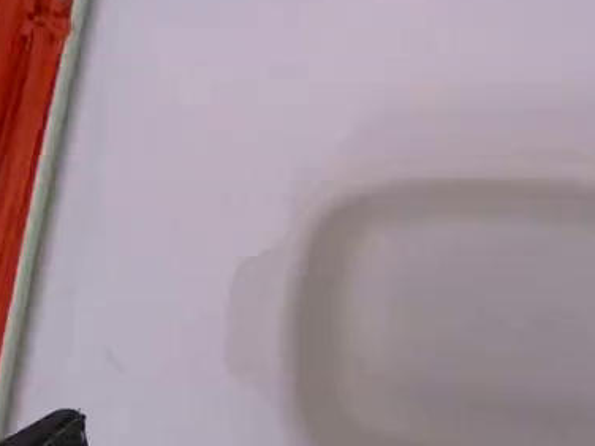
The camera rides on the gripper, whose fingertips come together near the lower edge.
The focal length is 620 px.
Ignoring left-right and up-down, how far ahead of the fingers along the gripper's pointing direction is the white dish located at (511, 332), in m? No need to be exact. Approx. 0.17 m.
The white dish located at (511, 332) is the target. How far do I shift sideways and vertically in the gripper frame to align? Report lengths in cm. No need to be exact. Right 6 cm / down 11 cm.
